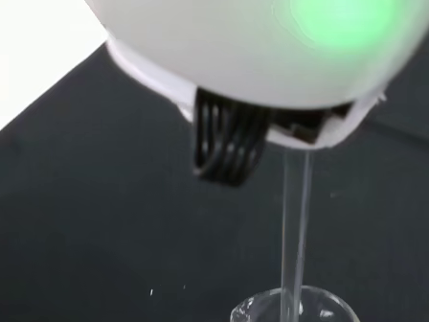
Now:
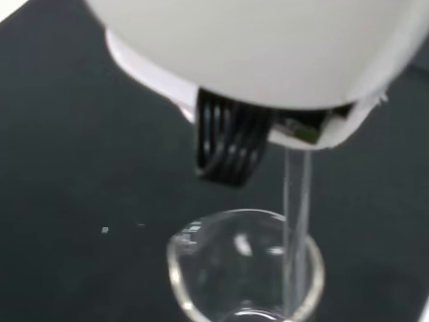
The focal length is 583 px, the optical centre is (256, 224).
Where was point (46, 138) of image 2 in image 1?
[92, 204]
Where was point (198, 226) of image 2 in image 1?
[251, 301]
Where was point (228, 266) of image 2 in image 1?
out of view
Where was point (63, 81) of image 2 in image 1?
[105, 150]
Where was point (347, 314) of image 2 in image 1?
out of view
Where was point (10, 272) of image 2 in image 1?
out of view
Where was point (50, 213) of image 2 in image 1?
[99, 276]
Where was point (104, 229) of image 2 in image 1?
[150, 291]
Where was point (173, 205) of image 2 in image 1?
[212, 268]
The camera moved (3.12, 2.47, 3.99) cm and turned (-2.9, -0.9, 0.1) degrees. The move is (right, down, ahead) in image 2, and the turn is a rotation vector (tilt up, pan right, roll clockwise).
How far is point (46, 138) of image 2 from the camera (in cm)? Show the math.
In image 1: (92, 204)
Lens distortion: small
Without the rotation = (92, 204) rotated by (2.9, 0.9, -0.1) degrees = (101, 175)
Disparity in x = 101 - 46 = 55 px
Pixels from centre = 101 - 256 = -155 px
Depth = (focal length × move right - pixels from centre × move ahead) / disparity = (583 × 3.12 - (-155) × 3.99) / 55 = (1818.96 - (-618.45)) / 55 = 2437.41 / 55 = 44.3 cm
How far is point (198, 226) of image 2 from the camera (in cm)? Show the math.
In image 1: (251, 301)
Lens distortion: small
Without the rotation = (251, 301) rotated by (2.9, 0.9, -0.1) degrees = (260, 271)
Disparity in x = 260 - 198 = 62 px
Pixels from centre = 260 - 256 = 4 px
Depth = (focal length × move right - pixels from centre × move ahead) / disparity = (583 × 3.12 - 4 × 3.99) / 62 = (1818.96 - 15.96) / 62 = 1803 / 62 = 29.1 cm
